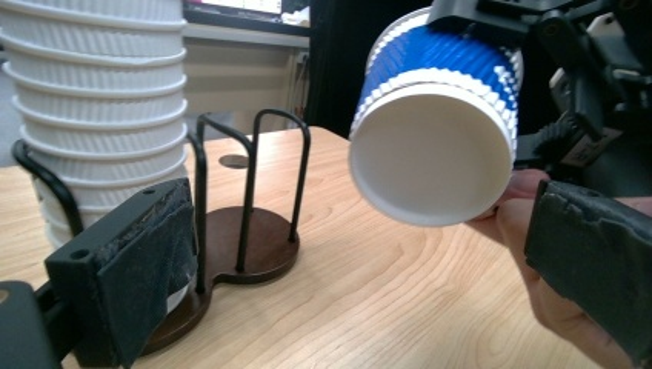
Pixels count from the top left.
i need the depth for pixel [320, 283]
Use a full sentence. Looking through the camera, pixel [320, 283] is about 0.301 m away.
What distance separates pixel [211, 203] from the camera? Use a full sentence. The distance from the camera to pixel [211, 203] is 0.381 m.
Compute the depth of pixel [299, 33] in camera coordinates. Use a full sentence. Relative to the camera, pixel [299, 33] sits at a depth of 1.517 m.
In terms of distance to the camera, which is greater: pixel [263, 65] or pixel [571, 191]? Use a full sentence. Looking at pixel [263, 65] and pixel [571, 191], the one further back is pixel [263, 65].
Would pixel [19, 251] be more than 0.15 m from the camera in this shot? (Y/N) Y
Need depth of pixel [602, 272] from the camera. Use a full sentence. Looking through the camera, pixel [602, 272] is about 0.069 m away.
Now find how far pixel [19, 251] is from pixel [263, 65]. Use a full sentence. The real-world distance between pixel [263, 65] and pixel [19, 251] is approximately 1.613 m.
